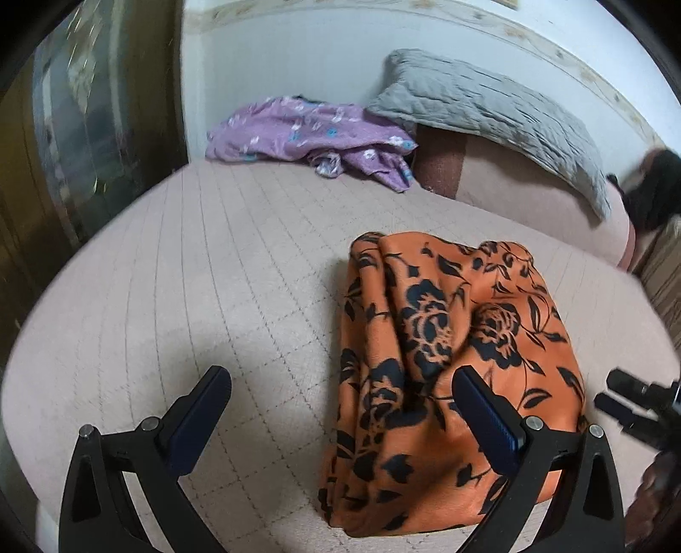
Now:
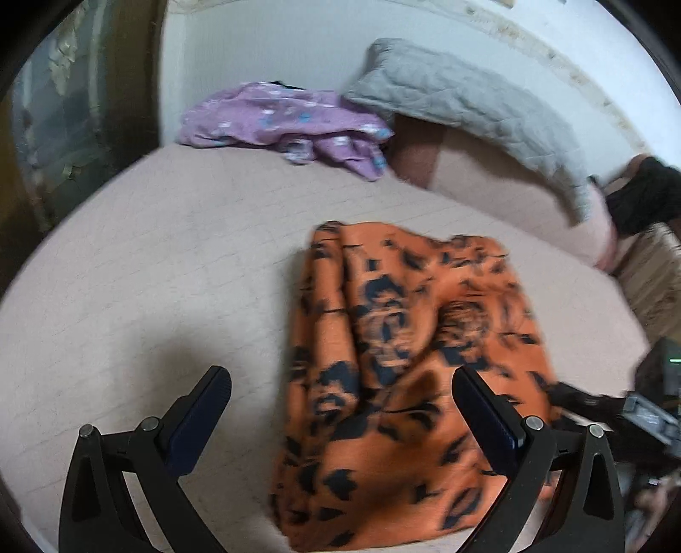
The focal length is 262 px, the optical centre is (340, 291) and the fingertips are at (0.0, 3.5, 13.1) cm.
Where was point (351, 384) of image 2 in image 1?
[399, 379]
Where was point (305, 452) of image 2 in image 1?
[359, 444]
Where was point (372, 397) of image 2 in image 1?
[419, 390]
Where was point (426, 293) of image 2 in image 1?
[461, 296]
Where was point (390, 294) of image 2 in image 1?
[431, 297]
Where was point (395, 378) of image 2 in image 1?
[437, 373]
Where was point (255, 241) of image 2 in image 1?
[294, 253]
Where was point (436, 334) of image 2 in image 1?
[472, 332]
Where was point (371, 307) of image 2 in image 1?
[416, 309]
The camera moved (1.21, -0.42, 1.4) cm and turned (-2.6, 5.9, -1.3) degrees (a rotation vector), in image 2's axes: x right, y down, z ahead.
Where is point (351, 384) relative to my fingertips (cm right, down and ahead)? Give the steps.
Same point in image 1: (399, 379)
Lens distortion: too large to triangulate
Estimated depth ≈ 12.8 cm
Right of the camera ≈ 0.6 cm
Down from the camera ≈ 4.7 cm
Offset = (right, down, depth) - fingertips = (0.6, 4.7, 12.8) - (0.0, 3.5, 13.1) = (0.6, 1.2, -0.3) cm
If I closed now, would that point be between the fingertips? maybe
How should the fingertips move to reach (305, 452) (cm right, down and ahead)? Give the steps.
Same point in image 1: (359, 444)
Lens distortion: too large to triangulate
Estimated depth ≈ 11.1 cm
Right of the camera ≈ -1.7 cm
Down from the camera ≈ 8.0 cm
Offset = (right, down, depth) - fingertips = (-1.7, 8.0, 11.1) - (0.0, 3.5, 13.1) = (-1.7, 4.5, -2.0) cm
If I closed now, would that point be between the fingertips? no
